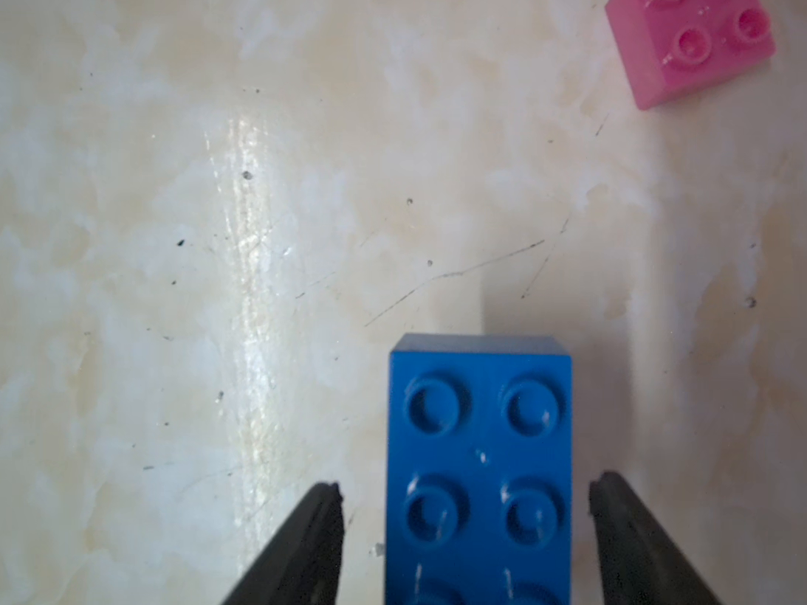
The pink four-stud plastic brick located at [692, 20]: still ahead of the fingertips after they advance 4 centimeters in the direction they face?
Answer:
Yes
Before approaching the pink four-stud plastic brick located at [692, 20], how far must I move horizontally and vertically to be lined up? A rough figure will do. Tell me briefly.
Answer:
Move the gripper 6 centimeters right and 8 centimeters up.
